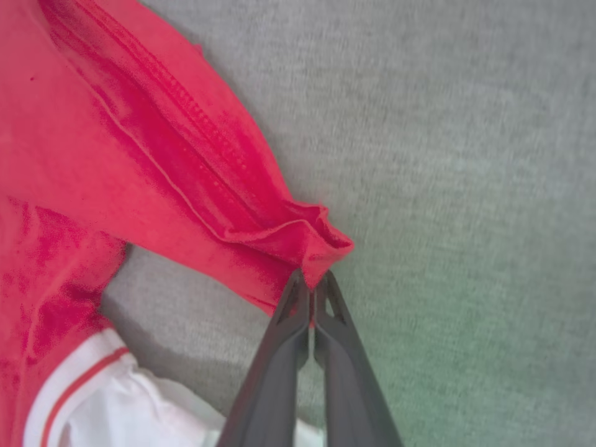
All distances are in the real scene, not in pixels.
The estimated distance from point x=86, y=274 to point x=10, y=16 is 112 mm.
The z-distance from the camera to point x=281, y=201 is 102 mm.
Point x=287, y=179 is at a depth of 107 mm.
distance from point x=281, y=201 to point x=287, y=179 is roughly 10 mm
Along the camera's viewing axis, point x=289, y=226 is 100 mm out.
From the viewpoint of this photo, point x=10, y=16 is 124 mm away.
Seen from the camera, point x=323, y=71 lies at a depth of 105 mm.
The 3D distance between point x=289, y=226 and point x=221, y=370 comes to 63 mm.
